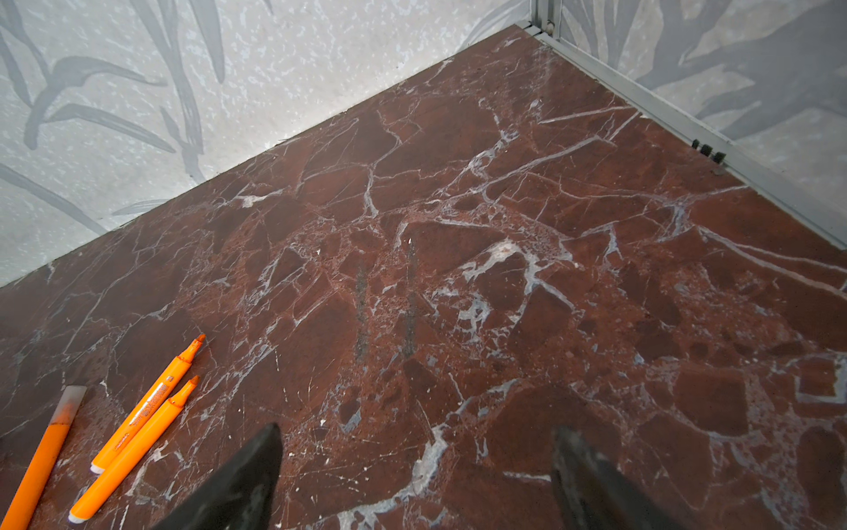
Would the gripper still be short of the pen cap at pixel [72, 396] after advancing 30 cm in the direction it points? No.
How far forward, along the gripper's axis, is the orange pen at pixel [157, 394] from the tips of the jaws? ~13.5 cm.
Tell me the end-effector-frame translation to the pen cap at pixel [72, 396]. Left 34.6 cm, down 15.9 cm, forward 15.8 cm.
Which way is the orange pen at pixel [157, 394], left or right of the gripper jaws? Left.
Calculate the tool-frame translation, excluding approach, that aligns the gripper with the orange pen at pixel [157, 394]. Left 23.0 cm, down 13.2 cm.
